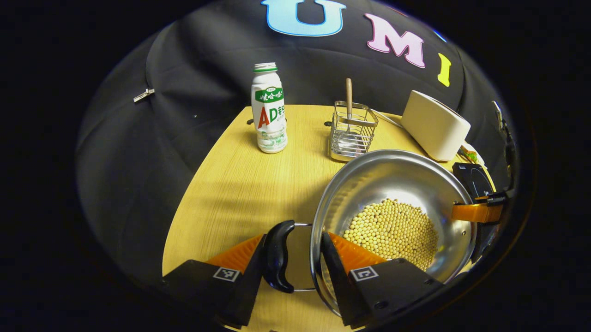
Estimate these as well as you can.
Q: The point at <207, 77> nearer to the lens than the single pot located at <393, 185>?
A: No
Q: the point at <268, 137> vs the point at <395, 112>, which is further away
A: The point at <395, 112> is further away.
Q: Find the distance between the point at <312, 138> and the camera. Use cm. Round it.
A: It's roughly 34 cm from the lens.
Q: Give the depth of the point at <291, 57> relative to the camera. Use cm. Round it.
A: Roughly 40 cm from the viewpoint.
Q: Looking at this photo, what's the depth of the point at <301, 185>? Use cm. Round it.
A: About 24 cm from the camera.
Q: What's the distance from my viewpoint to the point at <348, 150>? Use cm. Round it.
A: Depth: 26 cm.
